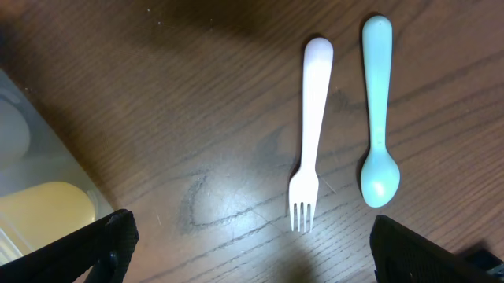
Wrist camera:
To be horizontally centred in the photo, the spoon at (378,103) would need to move left.
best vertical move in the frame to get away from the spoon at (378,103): down
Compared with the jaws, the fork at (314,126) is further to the right in the image.
